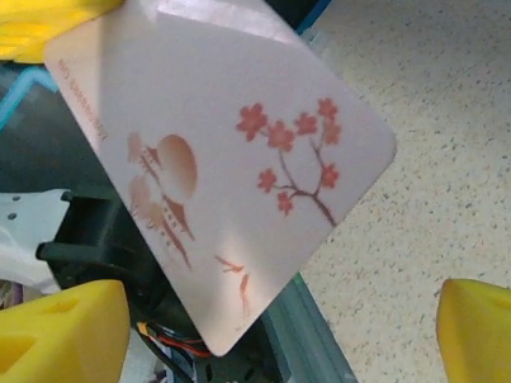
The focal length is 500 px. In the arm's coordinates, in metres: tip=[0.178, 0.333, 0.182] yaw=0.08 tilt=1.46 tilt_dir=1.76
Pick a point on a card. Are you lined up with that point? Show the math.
Card: at (222, 154)
Where the gripper would land, going straight down: (281, 306)
Offset right in the image ≈ 0.016 m (as if seen from straight overhead; perspective puts the point's pixel left of the landing spot)
Offset up in the image ≈ 0.008 m
Image right, in the arm's axes = (cos(yaw), sin(yaw)) = (cos(0.08), sin(0.08)) = (0.997, 0.080)
Image up, in the arm's axes = (-sin(yaw), cos(yaw)) = (-0.080, 0.997)
Move = offset right * image right + offset up * image up = 0.016 * (0.997, 0.080) + 0.008 * (-0.080, 0.997) = (0.015, 0.009) m
Target = tip + move = (0.178, 0.333) + (0.015, 0.009) = (0.193, 0.342) m
Length of the move = sqrt(0.015^2 + 0.009^2) = 0.017 m
Lined up (within 0.02 m)? 0.017 < 0.02, so yes
